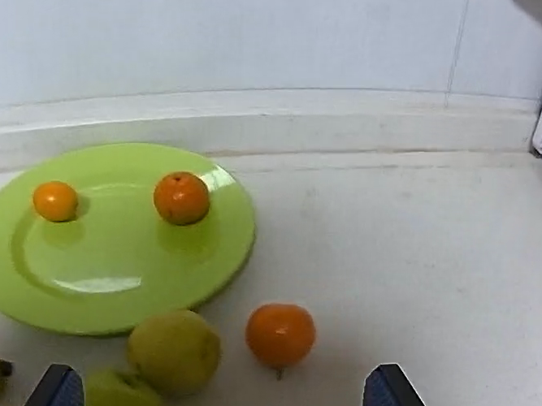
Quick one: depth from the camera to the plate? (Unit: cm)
about 33.2 cm
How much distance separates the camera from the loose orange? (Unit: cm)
about 27.6 cm
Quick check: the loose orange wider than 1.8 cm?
yes
